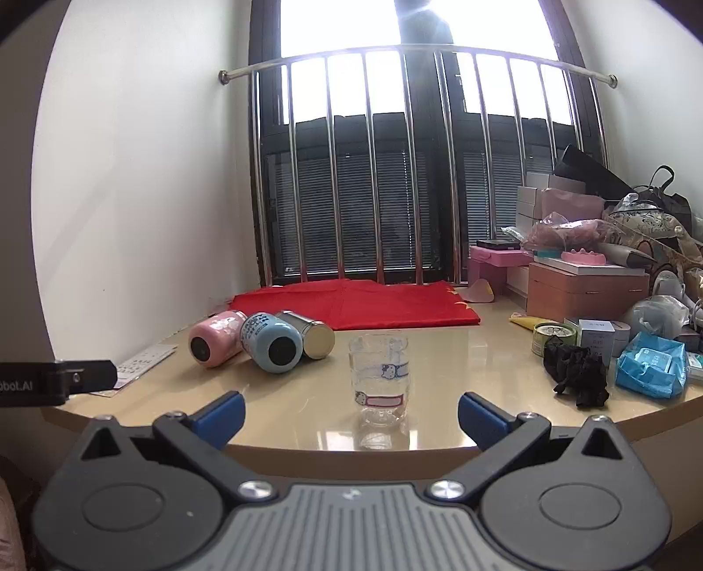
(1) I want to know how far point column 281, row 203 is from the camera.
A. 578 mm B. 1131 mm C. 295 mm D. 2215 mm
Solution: B. 1131 mm
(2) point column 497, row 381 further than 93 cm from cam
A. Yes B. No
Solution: B. No
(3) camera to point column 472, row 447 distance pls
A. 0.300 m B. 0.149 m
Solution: A. 0.300 m
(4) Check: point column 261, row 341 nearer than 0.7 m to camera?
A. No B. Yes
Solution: B. Yes
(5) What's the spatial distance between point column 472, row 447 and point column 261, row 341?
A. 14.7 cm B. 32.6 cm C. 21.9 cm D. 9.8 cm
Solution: B. 32.6 cm
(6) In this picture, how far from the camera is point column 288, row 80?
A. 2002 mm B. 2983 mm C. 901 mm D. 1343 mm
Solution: C. 901 mm
